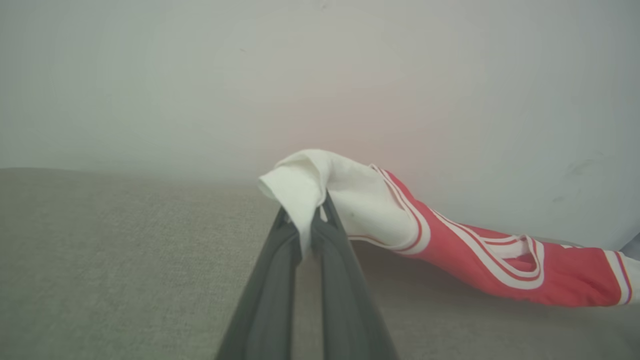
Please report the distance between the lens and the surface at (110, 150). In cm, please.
~46.1 cm
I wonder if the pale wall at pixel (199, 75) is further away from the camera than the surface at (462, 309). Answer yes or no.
yes
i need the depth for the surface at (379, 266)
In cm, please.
~27.5 cm
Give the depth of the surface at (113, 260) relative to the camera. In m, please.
~0.205 m
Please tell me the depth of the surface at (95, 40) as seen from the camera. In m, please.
~0.375 m
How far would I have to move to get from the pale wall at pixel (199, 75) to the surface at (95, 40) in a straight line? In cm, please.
~16.9 cm
